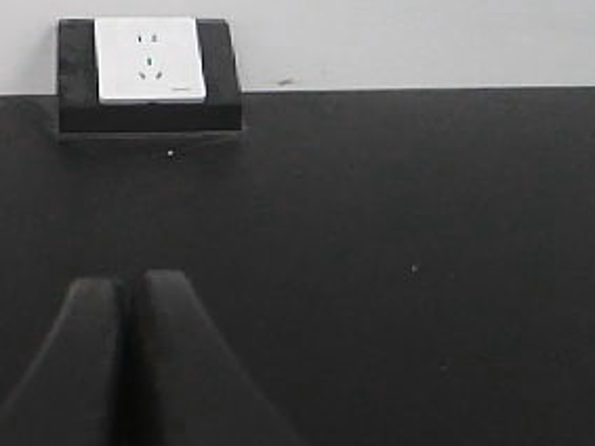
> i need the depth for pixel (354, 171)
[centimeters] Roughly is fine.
78 cm.
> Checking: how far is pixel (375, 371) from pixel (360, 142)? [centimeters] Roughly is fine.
30 cm.
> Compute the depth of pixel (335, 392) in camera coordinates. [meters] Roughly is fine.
0.54 m.
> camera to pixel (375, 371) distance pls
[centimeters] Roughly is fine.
56 cm.
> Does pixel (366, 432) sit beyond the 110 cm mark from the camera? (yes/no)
No.
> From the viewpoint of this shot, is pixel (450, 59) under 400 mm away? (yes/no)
No.
